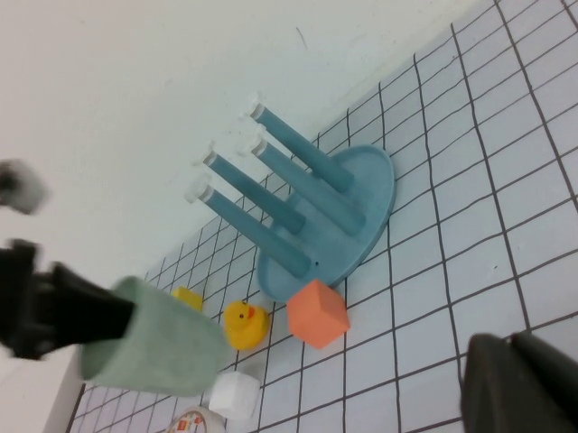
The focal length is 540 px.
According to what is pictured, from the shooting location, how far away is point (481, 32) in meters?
0.504

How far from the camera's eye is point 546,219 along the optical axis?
1.140 feet

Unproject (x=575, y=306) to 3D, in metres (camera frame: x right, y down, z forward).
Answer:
(0.162, 0.046, 0.304)

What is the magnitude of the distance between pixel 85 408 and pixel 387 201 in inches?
21.47

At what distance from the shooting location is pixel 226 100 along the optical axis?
62.9 centimetres

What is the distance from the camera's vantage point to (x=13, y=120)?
0.670 metres

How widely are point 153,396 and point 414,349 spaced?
36.5cm

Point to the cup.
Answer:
(154, 338)

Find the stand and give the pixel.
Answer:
(316,207)

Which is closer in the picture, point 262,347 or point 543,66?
point 543,66

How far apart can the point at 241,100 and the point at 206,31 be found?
0.088m

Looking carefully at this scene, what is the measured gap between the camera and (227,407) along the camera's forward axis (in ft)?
1.450

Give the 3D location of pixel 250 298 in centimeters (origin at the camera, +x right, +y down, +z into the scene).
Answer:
(-3.2, 7.7, 55.9)

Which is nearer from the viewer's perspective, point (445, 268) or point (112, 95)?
point (445, 268)

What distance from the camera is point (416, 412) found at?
1.105ft

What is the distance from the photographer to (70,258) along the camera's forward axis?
851 mm

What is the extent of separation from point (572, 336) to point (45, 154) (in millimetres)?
632

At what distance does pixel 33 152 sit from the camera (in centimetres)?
70.4

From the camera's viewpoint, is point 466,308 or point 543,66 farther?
point 543,66
